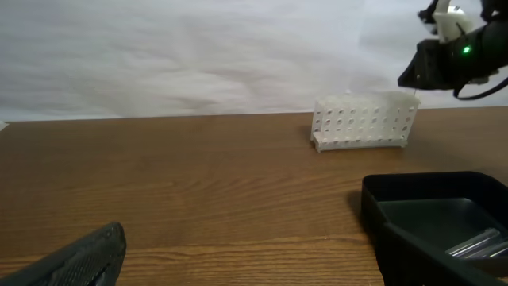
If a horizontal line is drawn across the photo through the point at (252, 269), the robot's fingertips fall above it.
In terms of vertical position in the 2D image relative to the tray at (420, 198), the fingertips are further down.
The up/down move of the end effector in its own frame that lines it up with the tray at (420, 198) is 15.4 cm down.
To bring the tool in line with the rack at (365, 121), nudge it right.
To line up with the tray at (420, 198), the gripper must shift right.
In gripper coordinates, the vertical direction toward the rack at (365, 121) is down.
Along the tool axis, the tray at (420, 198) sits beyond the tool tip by 22.5 cm.
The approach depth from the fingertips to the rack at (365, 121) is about 36.8 cm.
